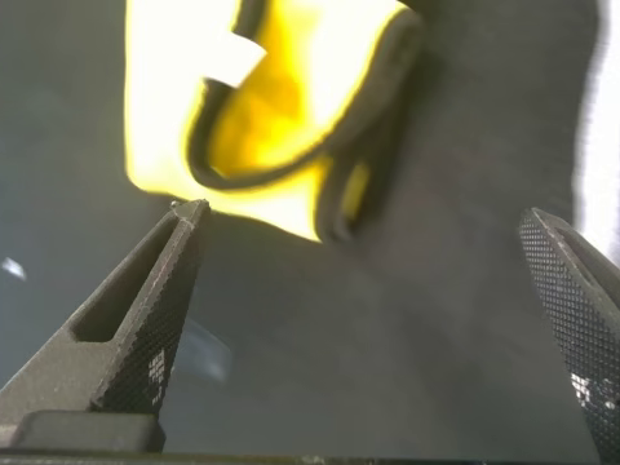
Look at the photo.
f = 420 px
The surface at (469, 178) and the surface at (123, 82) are 262 mm apart.
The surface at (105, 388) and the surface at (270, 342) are 199 mm apart.
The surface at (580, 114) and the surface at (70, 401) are 222 mm apart.
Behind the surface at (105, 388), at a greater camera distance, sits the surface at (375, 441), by 164 mm.
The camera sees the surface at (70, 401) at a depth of 68 mm.
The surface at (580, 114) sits 190 mm from the camera.
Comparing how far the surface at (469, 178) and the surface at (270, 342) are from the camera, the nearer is the surface at (469, 178).
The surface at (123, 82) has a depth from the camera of 321 mm.
